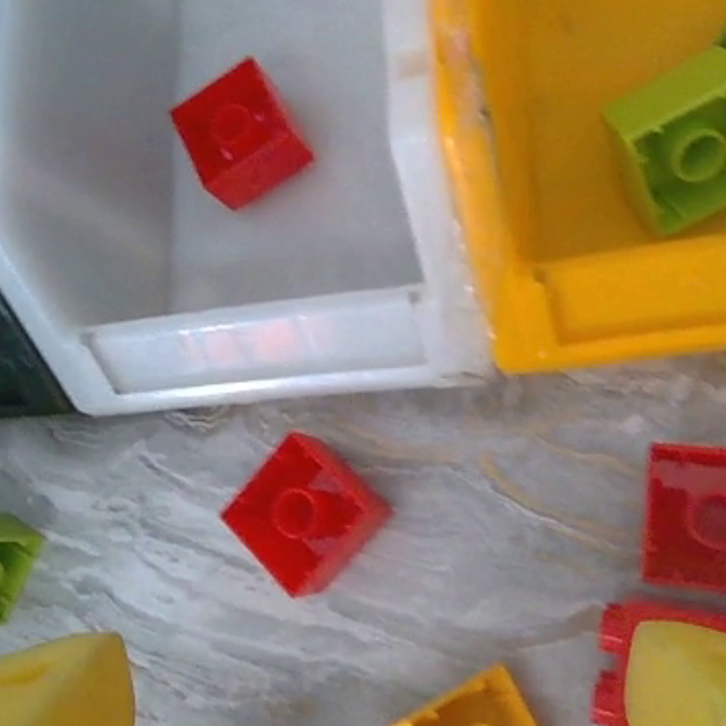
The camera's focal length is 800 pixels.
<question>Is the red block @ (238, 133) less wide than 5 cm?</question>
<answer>Yes.</answer>
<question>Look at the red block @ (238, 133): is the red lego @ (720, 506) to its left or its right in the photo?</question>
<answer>Right.</answer>
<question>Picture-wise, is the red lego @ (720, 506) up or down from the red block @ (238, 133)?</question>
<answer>Down.</answer>
